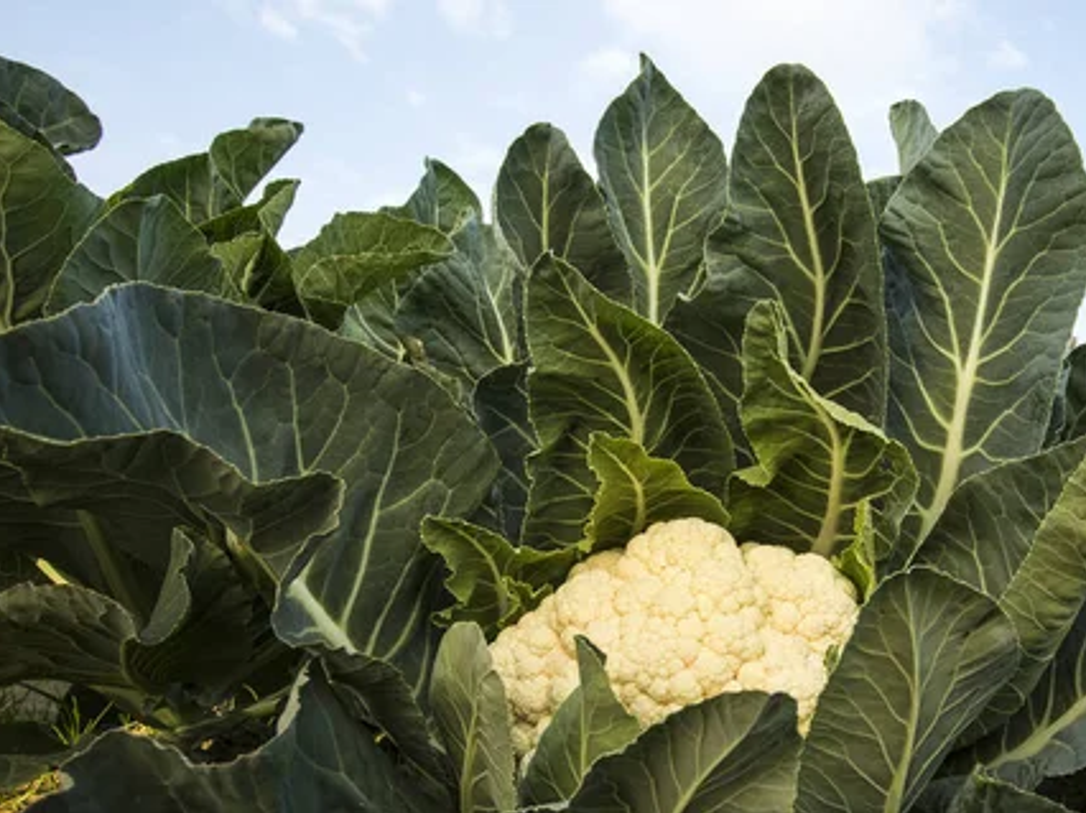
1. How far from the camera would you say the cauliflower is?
Estimated at 1013 mm.
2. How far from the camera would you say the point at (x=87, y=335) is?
Estimated at 935 mm.
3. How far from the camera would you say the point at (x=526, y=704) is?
Estimated at 1016 mm.
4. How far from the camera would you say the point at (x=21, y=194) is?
Estimated at 1198 mm.
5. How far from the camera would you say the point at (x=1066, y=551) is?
Estimated at 983 mm.
